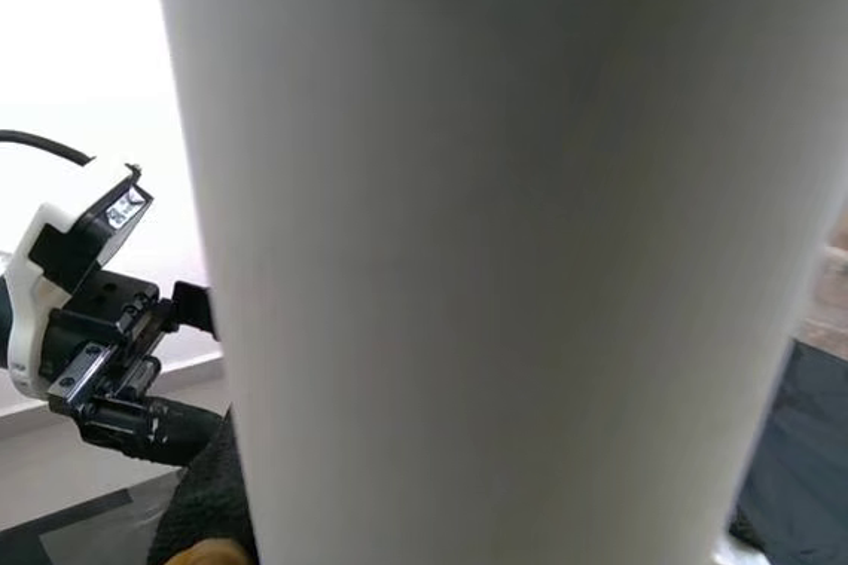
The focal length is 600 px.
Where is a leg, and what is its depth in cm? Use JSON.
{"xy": [493, 320], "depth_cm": 4.8}
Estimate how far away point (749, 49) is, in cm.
4.3
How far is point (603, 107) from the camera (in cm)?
4.3
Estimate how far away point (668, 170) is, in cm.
4.4
